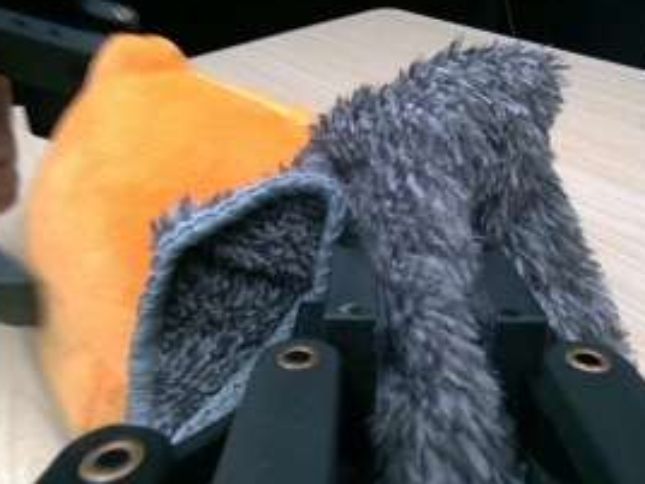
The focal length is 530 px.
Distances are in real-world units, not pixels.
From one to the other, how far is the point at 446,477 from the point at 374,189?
46 mm

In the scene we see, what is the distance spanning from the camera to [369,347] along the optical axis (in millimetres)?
72

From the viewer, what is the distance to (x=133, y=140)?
14.9cm

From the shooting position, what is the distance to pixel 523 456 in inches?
2.77

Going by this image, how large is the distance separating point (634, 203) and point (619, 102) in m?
0.159

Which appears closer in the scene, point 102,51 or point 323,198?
point 323,198

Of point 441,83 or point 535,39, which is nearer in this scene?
point 441,83

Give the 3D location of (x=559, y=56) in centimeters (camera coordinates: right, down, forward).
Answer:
(24.0, -18.7, 50.8)

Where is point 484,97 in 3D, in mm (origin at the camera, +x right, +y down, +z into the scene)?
(30, -27, 94)

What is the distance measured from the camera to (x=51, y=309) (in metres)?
0.149

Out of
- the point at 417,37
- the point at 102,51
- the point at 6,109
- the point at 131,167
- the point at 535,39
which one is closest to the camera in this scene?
the point at 131,167

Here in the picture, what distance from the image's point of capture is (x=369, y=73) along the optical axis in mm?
505

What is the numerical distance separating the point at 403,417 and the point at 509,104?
60mm

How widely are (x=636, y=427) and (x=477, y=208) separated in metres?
0.048

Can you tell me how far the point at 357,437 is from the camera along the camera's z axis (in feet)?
0.243

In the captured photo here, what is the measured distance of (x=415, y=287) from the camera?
0.078 meters

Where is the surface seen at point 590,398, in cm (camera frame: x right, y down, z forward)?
(3.2, 1.8, 5.9)

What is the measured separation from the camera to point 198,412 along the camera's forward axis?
0.305 feet

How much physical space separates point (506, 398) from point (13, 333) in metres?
0.258

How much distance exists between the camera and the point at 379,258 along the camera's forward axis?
8.4 centimetres

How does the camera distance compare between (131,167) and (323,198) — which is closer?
(323,198)

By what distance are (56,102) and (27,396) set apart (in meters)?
0.124

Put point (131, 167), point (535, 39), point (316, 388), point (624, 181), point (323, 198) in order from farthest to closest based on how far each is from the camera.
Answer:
point (535, 39) → point (624, 181) → point (131, 167) → point (323, 198) → point (316, 388)
